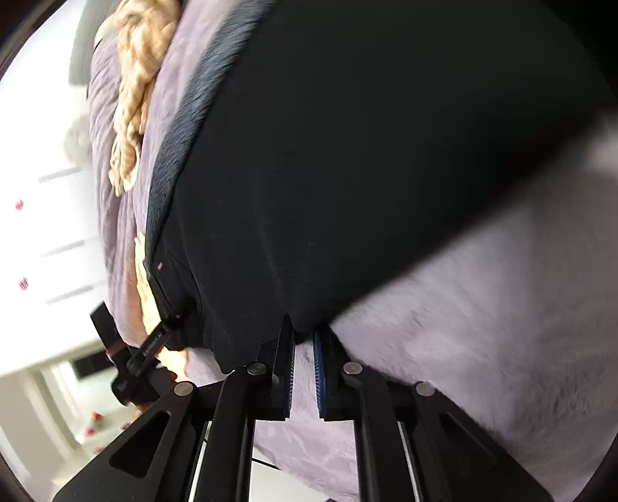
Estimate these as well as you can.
I'm checking: the spot at (451, 164) further than 100mm from the camera? Write 1 for yes and 0 for no.
0
The spot at (435, 393) and the spot at (174, 212): how much farther off is the second one?
141mm
Which sits further from the lens, the spot at (142, 160) or the spot at (251, 387)?
the spot at (142, 160)
Is distance camera to the spot at (209, 139) smaller than 70mm? Write 1 for yes and 0 for no.
0
Depth reading at the spot at (296, 250)?
101mm
How far is the spot at (251, 387) from the spot at (296, 250)?
58mm
